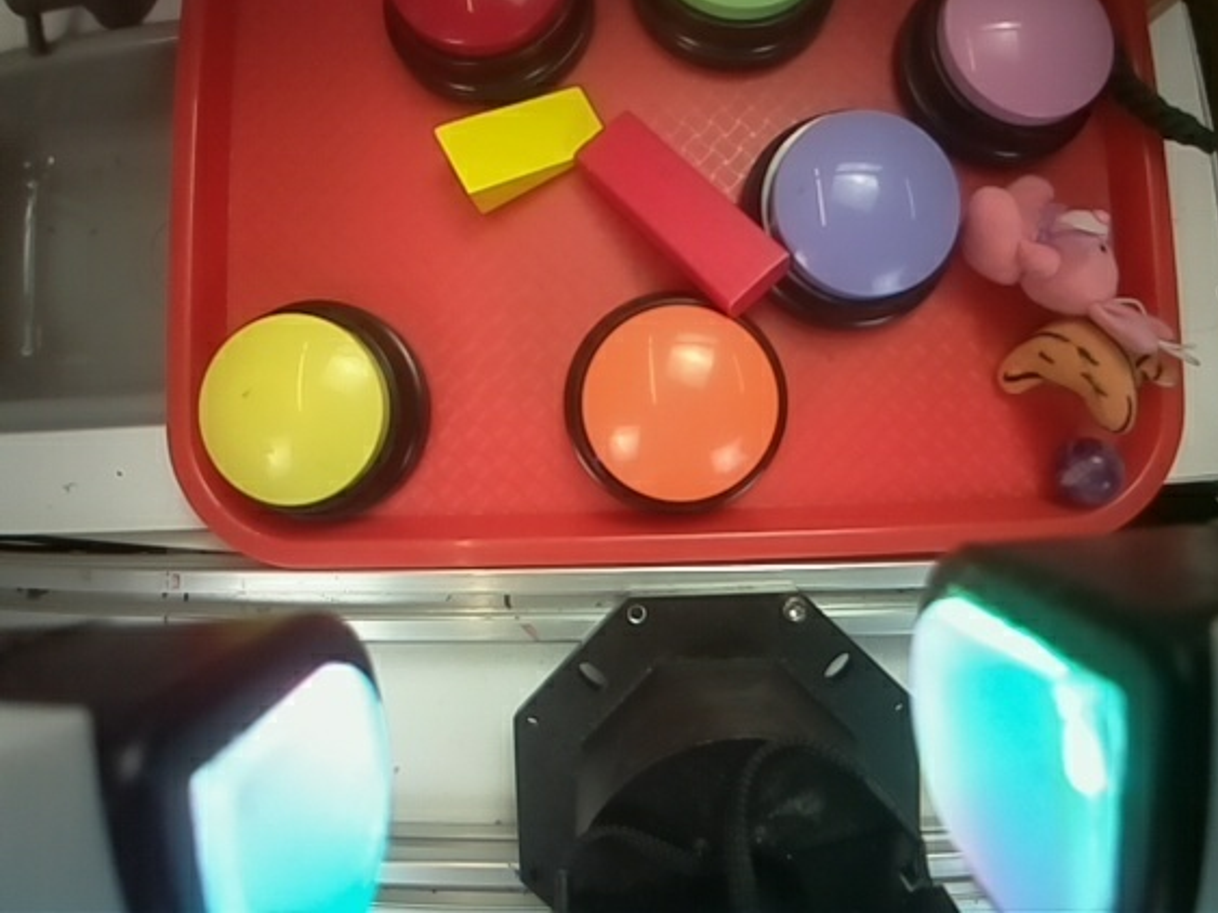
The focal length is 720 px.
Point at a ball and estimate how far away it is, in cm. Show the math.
Position in the image: (1089, 468)
Edges: (1091, 438), (1091, 507)
Size in pixels = 507 − 438 = 69 px
Real size ≈ 2.8 cm
Distance from the camera = focal length × real size / size in pixels = 720 × 2.8 / 69 = 29.2 cm
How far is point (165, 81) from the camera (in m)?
0.299
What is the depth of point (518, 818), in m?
0.280
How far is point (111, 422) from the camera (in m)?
0.294
